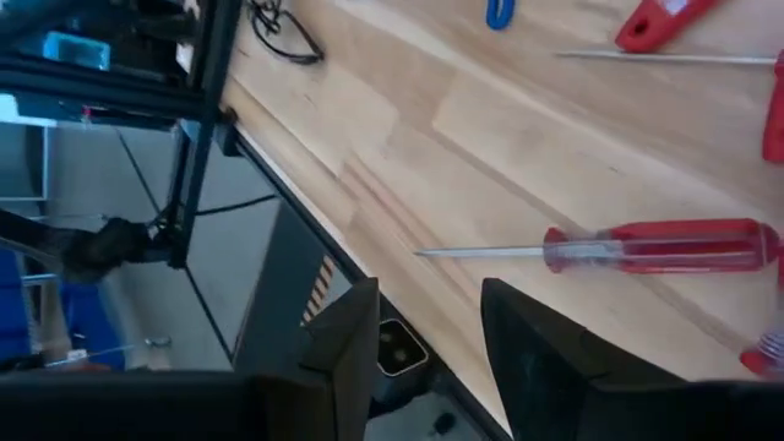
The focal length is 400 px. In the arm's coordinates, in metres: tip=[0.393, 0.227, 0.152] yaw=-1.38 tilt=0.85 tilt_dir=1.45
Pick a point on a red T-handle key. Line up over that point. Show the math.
Red T-handle key: at (674, 18)
Going straight down, the gripper lands at: (608, 237)
Offset right in the picture ≈ 0.019 m
Offset up in the picture ≈ 0.101 m
Picture right, in the arm's axes = (cos(yaw), sin(yaw)) = (cos(-1.38), sin(-1.38)) = (0.190, -0.982)
Picture up, in the arm's axes = (-sin(yaw), cos(yaw)) = (0.982, 0.190)
Move = offset right × picture right + offset up × picture up = 0.019 × (0.190, -0.982) + 0.101 × (0.982, 0.190) = (0.103, 0.001) m
Goal = tip + move = (0.393, 0.227) + (0.103, 0.001) = (0.496, 0.228) m
Distance to move = √(0.103² + 0.001²) = 0.103 m
Lined up to begin with (within 0.02 m)? 0.103 ≥ 0.02, so no
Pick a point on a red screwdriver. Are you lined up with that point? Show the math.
Red screwdriver: at (712, 245)
Going straight down, the gripper lands at: (608, 237)
Offset right in the picture ≈ 0.041 m
Offset up in the picture ≈ 0.000 m
Picture right, in the arm's axes = (cos(yaw), sin(yaw)) = (cos(-1.38), sin(-1.38)) = (0.190, -0.982)
Picture up, in the arm's axes = (-sin(yaw), cos(yaw)) = (0.982, 0.190)
Move = offset right × picture right + offset up × picture up = 0.041 × (0.190, -0.982) + 0.000 × (0.982, 0.190) = (0.008, -0.040) m
Goal = tip + move = (0.393, 0.227) + (0.008, -0.040) = (0.401, 0.187) m
Distance to move = √(0.008² + (-0.040)²) = 0.041 m
Lined up (within 0.02 m)? 0.041 ≥ 0.02, so no
